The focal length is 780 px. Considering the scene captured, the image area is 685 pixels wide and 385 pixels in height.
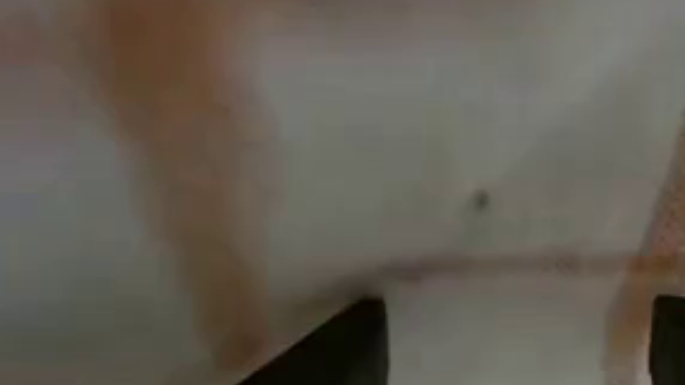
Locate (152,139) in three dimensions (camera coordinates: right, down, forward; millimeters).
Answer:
(-23, -6, 98)

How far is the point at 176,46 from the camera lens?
0.094 meters

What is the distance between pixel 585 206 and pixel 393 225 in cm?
2.6

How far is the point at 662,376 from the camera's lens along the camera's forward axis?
0.312 ft

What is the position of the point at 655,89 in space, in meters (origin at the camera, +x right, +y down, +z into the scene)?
(0.041, -0.013, 0.097)

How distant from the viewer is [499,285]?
0.106m

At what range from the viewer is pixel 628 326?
108mm

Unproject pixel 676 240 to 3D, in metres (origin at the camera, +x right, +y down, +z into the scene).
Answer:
(0.047, 0.007, 0.105)

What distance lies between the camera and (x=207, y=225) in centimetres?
10.2

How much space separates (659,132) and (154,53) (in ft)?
0.213

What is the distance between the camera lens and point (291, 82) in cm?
9.6

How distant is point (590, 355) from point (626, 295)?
0.011 metres

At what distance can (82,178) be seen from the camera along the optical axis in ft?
0.325

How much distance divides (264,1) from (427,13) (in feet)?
0.064

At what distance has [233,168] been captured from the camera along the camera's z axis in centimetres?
9.9

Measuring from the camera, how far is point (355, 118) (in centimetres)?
9.7

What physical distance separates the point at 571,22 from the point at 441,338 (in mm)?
46

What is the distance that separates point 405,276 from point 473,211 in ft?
0.042
